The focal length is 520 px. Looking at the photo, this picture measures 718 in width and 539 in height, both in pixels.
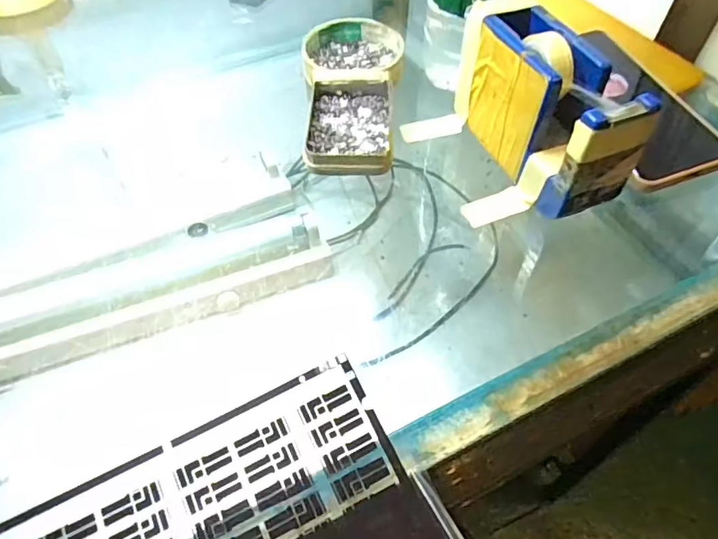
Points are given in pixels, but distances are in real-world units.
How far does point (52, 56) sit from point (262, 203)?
32.5 cm

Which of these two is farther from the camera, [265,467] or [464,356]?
[464,356]

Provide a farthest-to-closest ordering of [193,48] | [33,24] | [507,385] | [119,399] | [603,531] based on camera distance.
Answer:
[603,531], [193,48], [33,24], [119,399], [507,385]

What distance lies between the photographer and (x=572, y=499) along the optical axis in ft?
3.09

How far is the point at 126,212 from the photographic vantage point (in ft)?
3.39

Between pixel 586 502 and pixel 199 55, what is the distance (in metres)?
0.99

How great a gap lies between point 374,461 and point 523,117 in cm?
22.0

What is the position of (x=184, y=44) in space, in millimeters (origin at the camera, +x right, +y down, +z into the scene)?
(-238, -308, 710)

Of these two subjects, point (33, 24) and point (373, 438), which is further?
point (33, 24)

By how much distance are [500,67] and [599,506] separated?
35.87 inches

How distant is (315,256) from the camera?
1.600ft

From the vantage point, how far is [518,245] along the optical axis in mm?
528

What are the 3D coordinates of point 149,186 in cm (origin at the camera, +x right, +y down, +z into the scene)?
(-39.6, -15.7, 98.1)

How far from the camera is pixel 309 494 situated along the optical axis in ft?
0.73

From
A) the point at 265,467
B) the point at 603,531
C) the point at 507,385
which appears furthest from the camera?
the point at 603,531

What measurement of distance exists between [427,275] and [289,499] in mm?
322

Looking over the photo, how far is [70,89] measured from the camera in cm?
66.2

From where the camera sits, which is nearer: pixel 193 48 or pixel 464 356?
pixel 464 356

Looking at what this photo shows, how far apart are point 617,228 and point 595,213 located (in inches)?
1.05

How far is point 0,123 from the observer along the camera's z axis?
2.152 feet

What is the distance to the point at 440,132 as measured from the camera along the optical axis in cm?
38.7

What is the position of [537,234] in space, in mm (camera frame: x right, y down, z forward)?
(185, -37, 535)

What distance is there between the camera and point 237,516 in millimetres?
219
